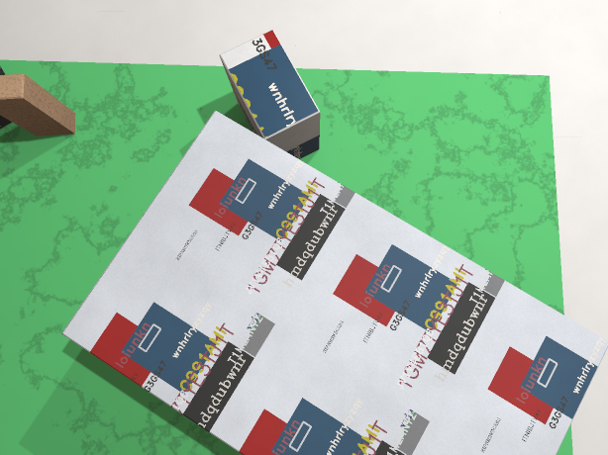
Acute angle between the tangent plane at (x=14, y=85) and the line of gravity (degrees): 90
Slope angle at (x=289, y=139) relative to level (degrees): 90
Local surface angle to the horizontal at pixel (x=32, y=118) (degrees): 90
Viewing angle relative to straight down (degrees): 9
